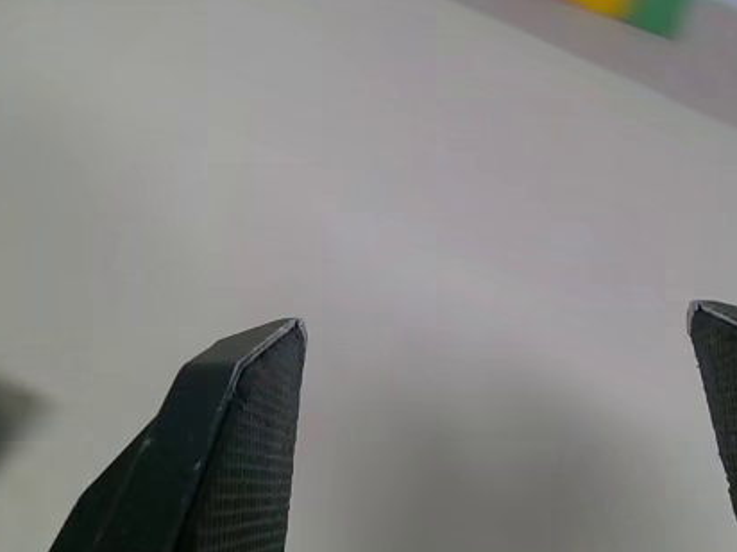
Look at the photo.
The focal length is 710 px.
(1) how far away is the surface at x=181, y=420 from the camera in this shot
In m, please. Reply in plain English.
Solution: The distance from the camera to the surface at x=181, y=420 is 0.07 meters.
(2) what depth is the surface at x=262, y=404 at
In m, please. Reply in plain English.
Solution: Relative to the camera, the surface at x=262, y=404 sits at a depth of 0.08 meters.
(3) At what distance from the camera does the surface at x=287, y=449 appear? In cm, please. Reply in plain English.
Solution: The distance between the lens and the surface at x=287, y=449 is 9 centimeters.
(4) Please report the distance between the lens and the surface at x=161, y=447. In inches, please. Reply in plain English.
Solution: The estimated depth of the surface at x=161, y=447 from the camera is 3 inches.
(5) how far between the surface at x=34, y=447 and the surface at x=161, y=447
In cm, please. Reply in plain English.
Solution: Straight-line distance, the surface at x=34, y=447 to the surface at x=161, y=447: 15 centimeters.
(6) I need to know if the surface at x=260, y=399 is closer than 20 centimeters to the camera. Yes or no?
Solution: Yes.
